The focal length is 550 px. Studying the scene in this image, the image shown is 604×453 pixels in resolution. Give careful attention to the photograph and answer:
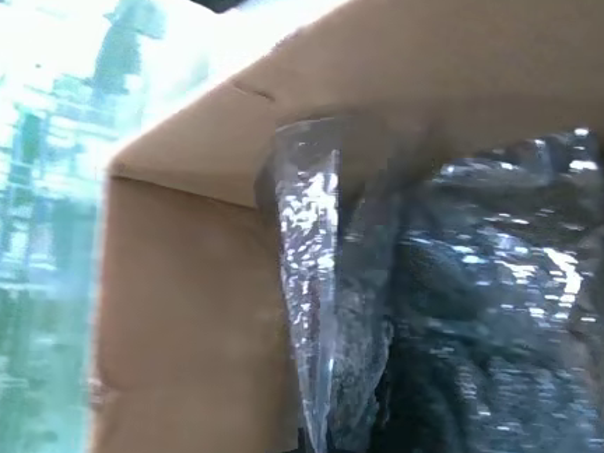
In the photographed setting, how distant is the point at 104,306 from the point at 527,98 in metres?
0.195

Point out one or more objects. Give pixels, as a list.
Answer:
- packaging [319,276]

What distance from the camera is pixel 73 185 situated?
10.225 ft

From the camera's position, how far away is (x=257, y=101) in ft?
0.635

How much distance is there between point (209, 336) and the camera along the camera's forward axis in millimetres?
282

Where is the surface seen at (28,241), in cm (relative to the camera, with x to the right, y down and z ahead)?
(-184.3, 9.9, 365.5)

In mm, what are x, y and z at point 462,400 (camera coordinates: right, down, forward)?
(68, 74, 231)

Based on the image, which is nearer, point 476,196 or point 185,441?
point 476,196

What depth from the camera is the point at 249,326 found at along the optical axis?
30.1 centimetres

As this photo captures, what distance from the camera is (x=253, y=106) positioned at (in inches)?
7.81

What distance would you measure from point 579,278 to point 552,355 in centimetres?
3.0

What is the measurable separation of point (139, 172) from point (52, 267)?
3.317 metres

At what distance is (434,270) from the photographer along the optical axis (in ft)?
0.826

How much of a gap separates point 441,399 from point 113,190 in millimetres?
179

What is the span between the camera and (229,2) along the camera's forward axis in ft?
1.641

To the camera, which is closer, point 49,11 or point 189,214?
point 189,214

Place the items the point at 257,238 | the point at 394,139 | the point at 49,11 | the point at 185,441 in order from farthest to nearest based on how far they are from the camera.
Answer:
the point at 49,11 → the point at 257,238 → the point at 185,441 → the point at 394,139

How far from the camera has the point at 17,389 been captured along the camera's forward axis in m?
3.526
